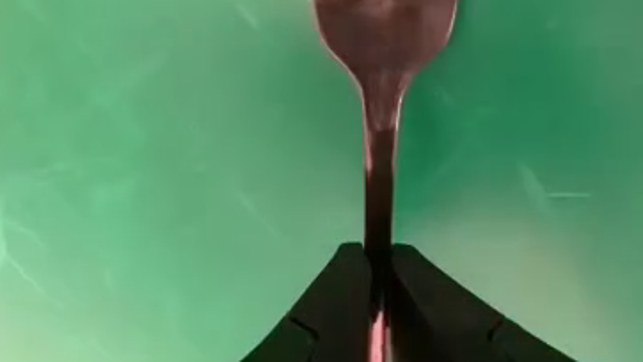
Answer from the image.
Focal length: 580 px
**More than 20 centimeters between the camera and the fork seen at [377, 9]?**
no

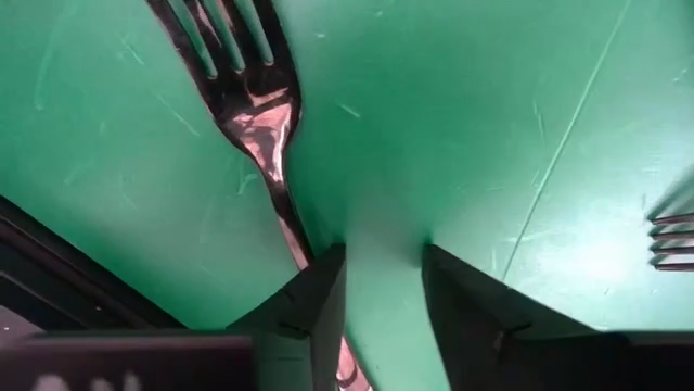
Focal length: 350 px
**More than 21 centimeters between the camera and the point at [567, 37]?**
no

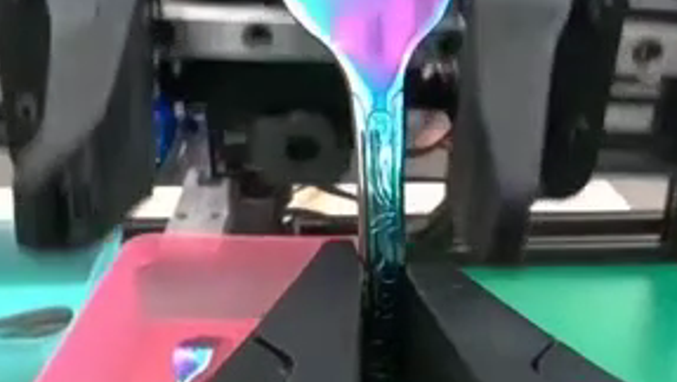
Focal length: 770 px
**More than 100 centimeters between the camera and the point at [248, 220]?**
no

